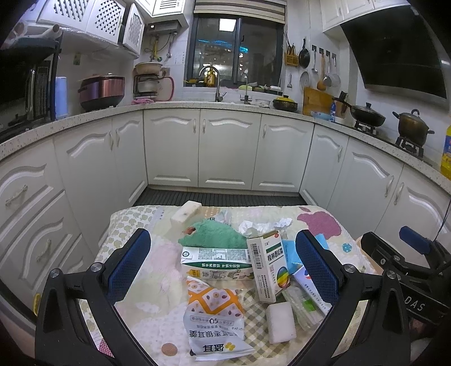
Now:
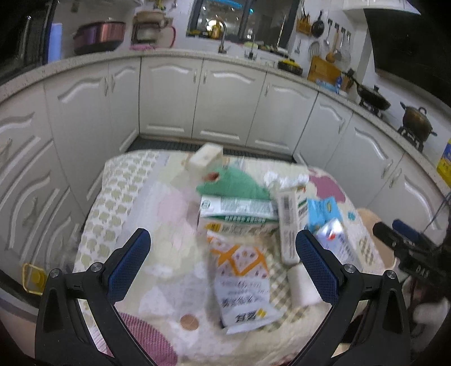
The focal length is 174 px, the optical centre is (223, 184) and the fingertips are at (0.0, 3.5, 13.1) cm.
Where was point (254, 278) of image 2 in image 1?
[226, 316]
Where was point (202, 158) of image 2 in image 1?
[182, 215]
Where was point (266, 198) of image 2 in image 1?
[244, 245]
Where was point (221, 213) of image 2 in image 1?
[198, 261]
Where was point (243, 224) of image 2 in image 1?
[219, 270]
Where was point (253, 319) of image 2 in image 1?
[221, 350]
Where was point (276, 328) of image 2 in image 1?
[251, 362]
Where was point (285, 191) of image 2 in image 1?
[253, 239]
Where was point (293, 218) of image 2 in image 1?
[263, 263]
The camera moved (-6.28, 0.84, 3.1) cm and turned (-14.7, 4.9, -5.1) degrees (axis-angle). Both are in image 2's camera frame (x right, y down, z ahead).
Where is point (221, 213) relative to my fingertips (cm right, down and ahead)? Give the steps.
Match in image 1: (198, 261)
Lens distortion: small
Without the rotation = (198, 261) rotated by (14.7, -4.9, 5.1) degrees = (180, 210)
Disparity in x = 180 - 221 = -41 px
Pixels from centre = 180 - 223 = -43 px
Depth = (focal length × move right - pixels from centre × move ahead) / disparity = (174 × (-6.28) - (-43) × 3.1) / (-41) = (-1092.72 - (-133.3)) / (-41) = -959.42 / (-41) = 23.4 cm
Right of the camera = (x - centre x) × depth / focal length = (221 - 223) × 23.4 / 174 = -0.3 cm
Down from the camera = (y - centre y) × depth / focal length = (213 - 184) × 23.4 / 174 = 3.9 cm
Offset = (right, down, depth) - fingertips = (-0.3, 3.9, 23.4) - (0.0, 3.5, 13.1) = (-0.3, 0.4, 10.3) cm
Is that point where the fingertips would close? no
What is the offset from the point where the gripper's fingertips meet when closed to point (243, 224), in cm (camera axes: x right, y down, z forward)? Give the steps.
Match in image 1: (219, 270)
Lens distortion: small
Without the rotation = (219, 270) rotated by (14.7, -4.9, 5.1) degrees = (200, 219)
Disparity in x = 200 - 243 = -43 px
Pixels from centre = 200 - 223 = -23 px
Depth = (focal length × move right - pixels from centre × move ahead) / disparity = (174 × (-6.28) - (-23) × 3.1) / (-43) = (-1092.72 - (-71.3)) / (-43) = -1021.42 / (-43) = 23.8 cm
Right of the camera ≈ 2.8 cm
Down from the camera ≈ 5.6 cm
Offset = (right, down, depth) - fingertips = (2.8, 5.6, 23.8) - (0.0, 3.5, 13.1) = (2.8, 2.1, 10.7) cm
Is that point where the fingertips would close? no
